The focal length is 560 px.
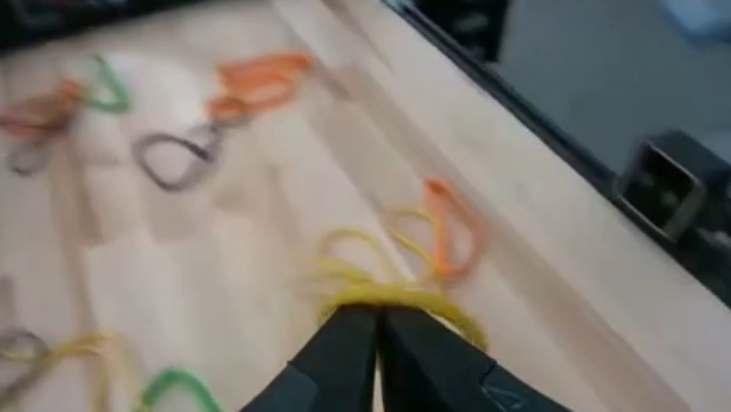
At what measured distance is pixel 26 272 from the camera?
0.33 meters

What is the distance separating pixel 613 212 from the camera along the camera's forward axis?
36.0cm

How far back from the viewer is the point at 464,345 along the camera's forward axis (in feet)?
0.27

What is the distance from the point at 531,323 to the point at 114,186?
0.29m

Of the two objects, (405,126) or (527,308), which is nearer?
(527,308)

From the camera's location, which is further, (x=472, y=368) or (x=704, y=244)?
(x=704, y=244)

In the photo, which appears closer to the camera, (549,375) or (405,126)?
(549,375)

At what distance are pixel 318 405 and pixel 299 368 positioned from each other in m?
0.01

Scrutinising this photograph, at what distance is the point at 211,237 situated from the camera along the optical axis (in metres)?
0.35

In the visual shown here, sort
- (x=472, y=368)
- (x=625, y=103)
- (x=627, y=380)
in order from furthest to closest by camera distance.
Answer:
(x=625, y=103) > (x=627, y=380) > (x=472, y=368)

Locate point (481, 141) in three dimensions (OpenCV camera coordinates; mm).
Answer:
(82, -46, 408)

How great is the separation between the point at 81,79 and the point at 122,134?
98 mm

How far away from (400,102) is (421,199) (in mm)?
106

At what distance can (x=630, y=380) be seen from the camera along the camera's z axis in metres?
0.28

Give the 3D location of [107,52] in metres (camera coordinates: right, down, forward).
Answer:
(-0.240, -0.142, 0.501)

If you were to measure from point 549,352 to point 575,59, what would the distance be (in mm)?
1968

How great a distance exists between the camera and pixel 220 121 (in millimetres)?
427

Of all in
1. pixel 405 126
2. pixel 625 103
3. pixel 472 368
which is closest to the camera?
pixel 472 368

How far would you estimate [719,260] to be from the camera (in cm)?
32.2

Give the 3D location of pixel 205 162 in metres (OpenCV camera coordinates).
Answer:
(-0.116, -0.031, 0.395)

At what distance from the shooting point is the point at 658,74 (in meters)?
1.99

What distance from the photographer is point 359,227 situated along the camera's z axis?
353 millimetres

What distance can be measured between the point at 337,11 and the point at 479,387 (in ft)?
1.71
